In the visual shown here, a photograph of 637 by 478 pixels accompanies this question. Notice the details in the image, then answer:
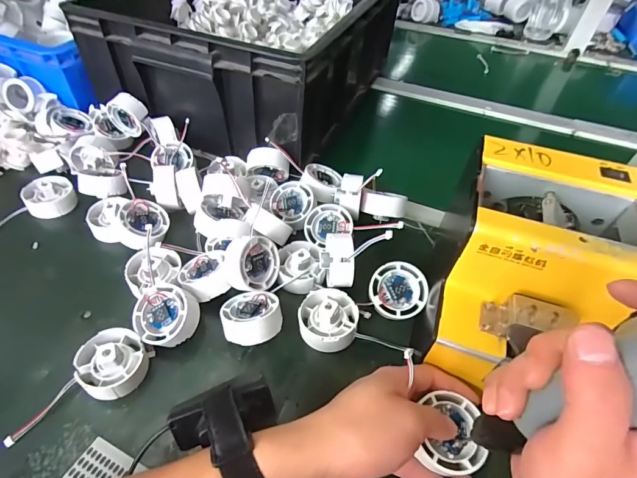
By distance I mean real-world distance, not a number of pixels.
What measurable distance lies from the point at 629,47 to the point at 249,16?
0.898m

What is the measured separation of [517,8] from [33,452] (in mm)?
1273

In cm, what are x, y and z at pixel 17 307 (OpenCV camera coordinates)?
(-32.8, 7.5, 39.0)

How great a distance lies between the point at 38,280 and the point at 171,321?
204mm

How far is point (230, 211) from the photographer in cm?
43.3

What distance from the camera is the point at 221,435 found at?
0.732 ft

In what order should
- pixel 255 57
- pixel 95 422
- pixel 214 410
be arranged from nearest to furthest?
pixel 214 410 → pixel 95 422 → pixel 255 57

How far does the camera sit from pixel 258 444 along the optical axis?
22.3 cm

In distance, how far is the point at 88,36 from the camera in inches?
18.79

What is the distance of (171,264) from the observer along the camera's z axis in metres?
0.393

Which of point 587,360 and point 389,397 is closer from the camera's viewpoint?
point 587,360

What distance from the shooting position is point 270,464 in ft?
0.718

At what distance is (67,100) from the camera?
541mm

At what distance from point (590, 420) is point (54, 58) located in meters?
0.653

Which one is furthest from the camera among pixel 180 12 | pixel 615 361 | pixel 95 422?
pixel 180 12

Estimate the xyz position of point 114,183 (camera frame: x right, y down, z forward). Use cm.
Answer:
(-25.5, -6.9, 45.5)

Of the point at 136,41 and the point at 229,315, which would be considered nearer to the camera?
the point at 229,315

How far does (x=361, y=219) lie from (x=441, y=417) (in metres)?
0.257

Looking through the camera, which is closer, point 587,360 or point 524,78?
point 587,360

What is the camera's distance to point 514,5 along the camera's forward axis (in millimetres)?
999

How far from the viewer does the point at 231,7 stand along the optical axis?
656mm

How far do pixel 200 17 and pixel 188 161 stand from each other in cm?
30.6

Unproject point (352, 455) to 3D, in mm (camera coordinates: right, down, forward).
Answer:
(19, 125, 218)
